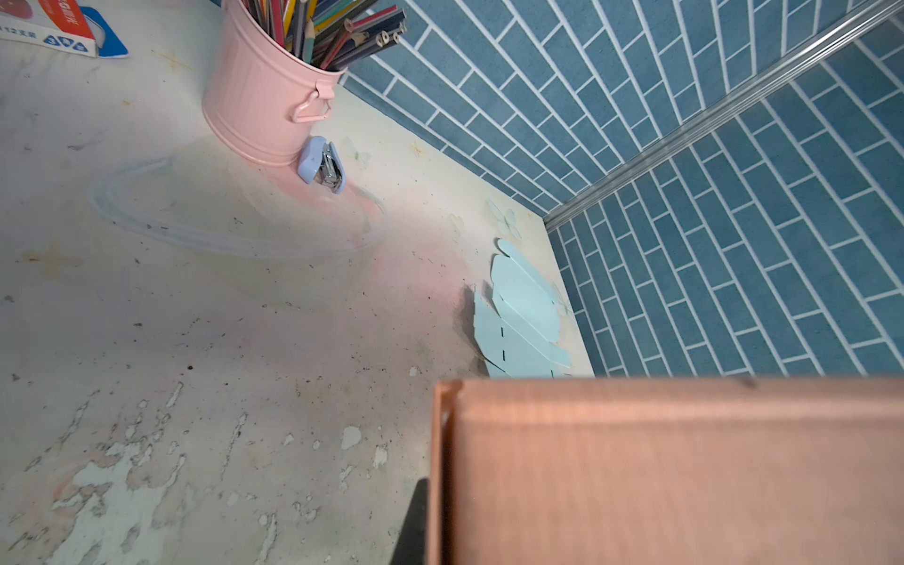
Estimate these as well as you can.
> The box at (64, 32) stays where it is. Does the small stapler need to be moved left or right to reach it?
left
> The small stapler stays where it is. Does the box at (64, 32) need to move up or down in the image to get there?
down
